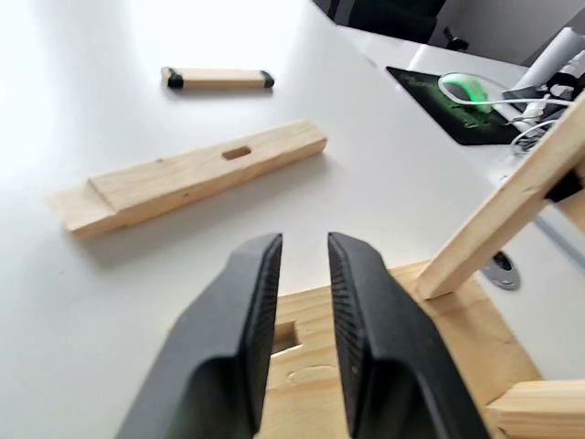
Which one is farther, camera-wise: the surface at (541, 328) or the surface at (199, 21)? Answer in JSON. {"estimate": "surface at (199, 21)"}
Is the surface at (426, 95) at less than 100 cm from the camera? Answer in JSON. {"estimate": true}
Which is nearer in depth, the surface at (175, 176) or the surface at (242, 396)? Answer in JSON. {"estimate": "surface at (242, 396)"}
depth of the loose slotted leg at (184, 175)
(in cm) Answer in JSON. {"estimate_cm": 21}
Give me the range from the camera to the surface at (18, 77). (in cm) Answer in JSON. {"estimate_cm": 24}
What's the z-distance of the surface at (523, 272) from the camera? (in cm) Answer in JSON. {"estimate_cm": 30}
